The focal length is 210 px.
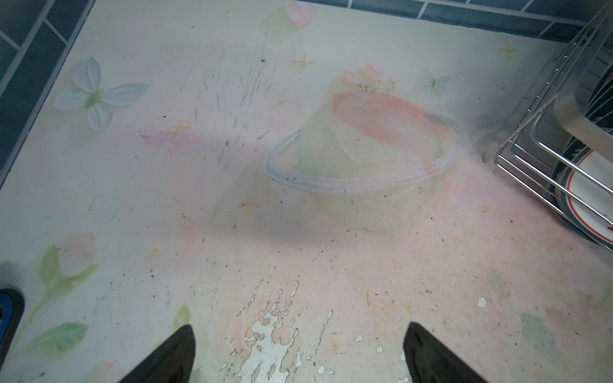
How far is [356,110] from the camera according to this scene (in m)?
0.301

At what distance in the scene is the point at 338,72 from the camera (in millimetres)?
317

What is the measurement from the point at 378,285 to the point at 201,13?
1.477 feet

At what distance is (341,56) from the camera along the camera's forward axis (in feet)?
1.067

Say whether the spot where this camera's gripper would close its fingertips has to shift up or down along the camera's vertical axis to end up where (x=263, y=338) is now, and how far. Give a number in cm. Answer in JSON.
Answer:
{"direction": "down", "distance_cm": 7.4}

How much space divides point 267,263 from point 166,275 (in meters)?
0.110

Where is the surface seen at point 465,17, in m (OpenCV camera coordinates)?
(0.288, -0.310, 0.371)

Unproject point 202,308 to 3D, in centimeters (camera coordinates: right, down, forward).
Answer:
(-10.2, 9.8, 22.8)

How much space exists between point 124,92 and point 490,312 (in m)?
0.525

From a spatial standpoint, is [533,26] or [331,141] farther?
[533,26]

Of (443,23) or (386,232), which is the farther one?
(443,23)

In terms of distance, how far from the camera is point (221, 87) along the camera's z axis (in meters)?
0.301

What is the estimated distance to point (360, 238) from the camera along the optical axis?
0.837 ft

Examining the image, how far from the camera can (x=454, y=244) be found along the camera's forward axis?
259 mm

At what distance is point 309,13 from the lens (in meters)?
0.345

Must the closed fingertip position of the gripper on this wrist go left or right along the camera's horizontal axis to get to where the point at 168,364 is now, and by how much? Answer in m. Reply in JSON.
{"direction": "left", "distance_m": 0.042}

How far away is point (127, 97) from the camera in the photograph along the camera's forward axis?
0.291 metres

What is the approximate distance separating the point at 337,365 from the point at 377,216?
157mm

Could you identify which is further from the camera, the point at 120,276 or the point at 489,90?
the point at 489,90

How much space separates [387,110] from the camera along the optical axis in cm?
30.3

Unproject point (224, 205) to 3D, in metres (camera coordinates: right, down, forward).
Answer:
(-0.089, -0.004, 0.258)

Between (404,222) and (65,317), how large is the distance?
1.256 feet

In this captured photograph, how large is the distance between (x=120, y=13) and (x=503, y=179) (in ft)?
1.962

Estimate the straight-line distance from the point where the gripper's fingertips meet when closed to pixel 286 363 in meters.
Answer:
0.158

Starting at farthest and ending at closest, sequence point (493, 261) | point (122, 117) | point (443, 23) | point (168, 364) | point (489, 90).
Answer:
point (443, 23) → point (489, 90) → point (122, 117) → point (493, 261) → point (168, 364)

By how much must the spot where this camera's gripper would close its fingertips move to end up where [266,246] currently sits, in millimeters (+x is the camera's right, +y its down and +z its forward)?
(-37, -11, 154)

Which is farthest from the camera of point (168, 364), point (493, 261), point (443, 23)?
point (443, 23)
